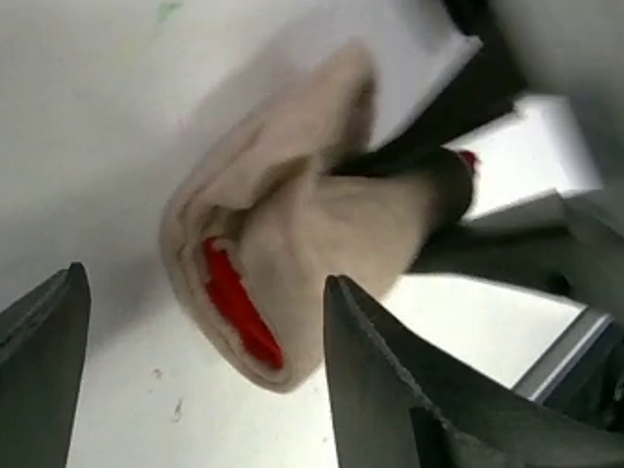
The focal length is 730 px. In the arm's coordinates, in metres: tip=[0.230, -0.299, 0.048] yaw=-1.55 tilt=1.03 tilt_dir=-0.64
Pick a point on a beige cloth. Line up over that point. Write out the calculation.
Beige cloth: at (296, 225)
Spot straight below the gripper: (97, 258)
Gap right in the image ~ 0.033 m
Gap up in the image ~ 0.008 m
Image right, in the arm's axes = (cos(yaw), sin(yaw)) = (cos(-1.55), sin(-1.55)) = (0.021, -1.000)
Image up, in the arm's axes = (-sin(yaw), cos(yaw)) = (1.000, 0.021)
Move = gap right * image right + gap up * image up = 0.033 * (0.021, -1.000) + 0.008 * (1.000, 0.021) = (0.009, -0.033) m
New position = tip + move = (0.230, -0.299) + (0.009, -0.033) = (0.239, -0.332) m
Length of the move = sqrt(0.009**2 + (-0.033)**2) = 0.034 m
Already lined up (within 0.02 m)? 0.034 >= 0.02, so no
